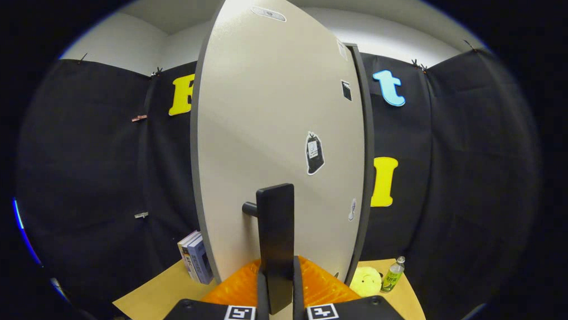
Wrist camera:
Prompt: What's the range from the camera to the small green-labelled bottle seen at x=393, y=275?
Response: I'd say 40.6cm.

Prompt: Does the point at x=419, y=113 or the yellow round plush toy seen at x=365, y=282 sit farther from the camera?
Response: The farther one is the point at x=419, y=113.

Prompt: Looking at this photo, what's the depth of the point at x=380, y=165?
Response: That's 84.1cm.

